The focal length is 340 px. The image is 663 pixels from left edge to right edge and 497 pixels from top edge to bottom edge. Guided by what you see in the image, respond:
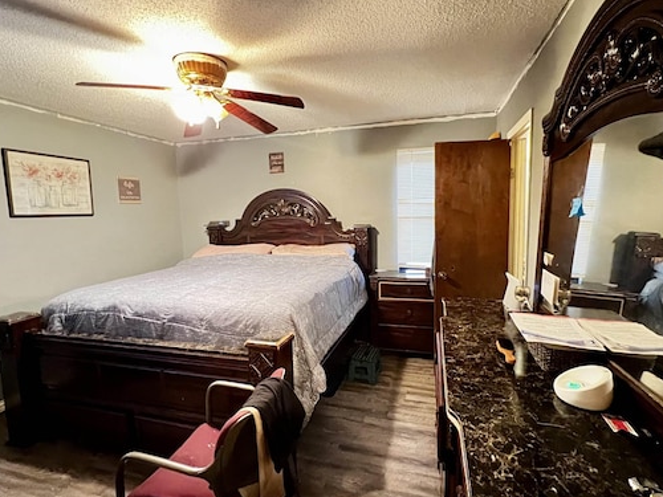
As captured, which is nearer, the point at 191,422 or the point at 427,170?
the point at 191,422

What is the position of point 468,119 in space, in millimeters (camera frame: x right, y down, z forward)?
(1430, -1336, 3497)

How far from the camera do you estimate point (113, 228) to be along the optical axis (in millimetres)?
3664

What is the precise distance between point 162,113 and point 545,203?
323 centimetres

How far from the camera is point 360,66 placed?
7.44ft

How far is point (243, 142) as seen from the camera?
4.26 m

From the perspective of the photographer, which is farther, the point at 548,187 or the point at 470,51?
the point at 470,51

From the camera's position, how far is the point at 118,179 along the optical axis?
12.2 ft

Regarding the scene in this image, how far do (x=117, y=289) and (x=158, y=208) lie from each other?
83.5 inches

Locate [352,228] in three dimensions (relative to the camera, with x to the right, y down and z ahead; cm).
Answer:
(24, -22, 383)

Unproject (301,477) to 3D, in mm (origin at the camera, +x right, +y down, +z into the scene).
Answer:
(-170, 1316, 1916)

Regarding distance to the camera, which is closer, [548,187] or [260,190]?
[548,187]

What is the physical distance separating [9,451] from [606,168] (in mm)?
3553

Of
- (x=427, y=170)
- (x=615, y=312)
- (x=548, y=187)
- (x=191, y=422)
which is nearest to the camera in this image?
(x=615, y=312)

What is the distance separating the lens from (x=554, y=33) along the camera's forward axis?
1752 mm

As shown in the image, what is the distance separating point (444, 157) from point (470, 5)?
4.35 ft

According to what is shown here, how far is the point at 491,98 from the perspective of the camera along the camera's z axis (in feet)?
9.73

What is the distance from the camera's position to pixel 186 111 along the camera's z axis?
225 cm

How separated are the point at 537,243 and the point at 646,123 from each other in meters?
0.95

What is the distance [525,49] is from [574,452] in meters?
2.20

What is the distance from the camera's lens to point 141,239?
4027mm

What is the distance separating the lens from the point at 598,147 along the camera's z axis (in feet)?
3.81

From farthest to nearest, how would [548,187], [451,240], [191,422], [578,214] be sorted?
[451,240] > [191,422] > [548,187] > [578,214]
